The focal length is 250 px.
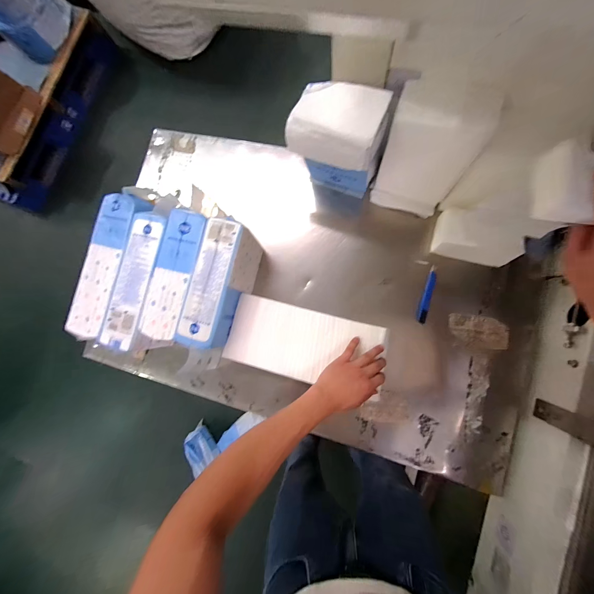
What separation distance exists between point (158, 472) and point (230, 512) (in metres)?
1.91

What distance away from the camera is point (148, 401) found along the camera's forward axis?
1.61 m

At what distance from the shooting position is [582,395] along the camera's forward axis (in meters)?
0.47

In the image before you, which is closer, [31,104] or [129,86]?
[31,104]

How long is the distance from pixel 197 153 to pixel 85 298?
0.48 meters

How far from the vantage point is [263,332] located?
1.902 feet

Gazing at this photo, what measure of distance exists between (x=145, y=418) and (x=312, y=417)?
1.67 metres

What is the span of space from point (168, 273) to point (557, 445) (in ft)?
2.79

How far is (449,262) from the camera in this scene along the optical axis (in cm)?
81.8

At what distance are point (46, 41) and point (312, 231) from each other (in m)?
1.80

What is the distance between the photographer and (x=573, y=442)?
464 mm

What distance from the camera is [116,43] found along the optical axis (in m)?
1.49

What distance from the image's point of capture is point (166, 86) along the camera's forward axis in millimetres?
1646

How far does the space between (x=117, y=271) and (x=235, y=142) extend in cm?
47.8

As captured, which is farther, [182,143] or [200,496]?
[182,143]

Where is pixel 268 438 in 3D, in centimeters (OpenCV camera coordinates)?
(-4.0, 20.2, 36.4)

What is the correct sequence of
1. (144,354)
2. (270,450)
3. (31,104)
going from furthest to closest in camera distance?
(31,104)
(144,354)
(270,450)

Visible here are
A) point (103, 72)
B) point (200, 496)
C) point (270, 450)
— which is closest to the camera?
point (200, 496)

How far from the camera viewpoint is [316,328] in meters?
0.57

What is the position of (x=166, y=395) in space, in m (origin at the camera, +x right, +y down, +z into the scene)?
(-0.853, 0.643, 1.670)

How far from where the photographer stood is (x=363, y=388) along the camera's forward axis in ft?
1.58

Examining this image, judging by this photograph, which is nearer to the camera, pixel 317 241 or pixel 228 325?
pixel 228 325

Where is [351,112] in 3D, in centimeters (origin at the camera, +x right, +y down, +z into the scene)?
(9.0, -30.6, 42.3)
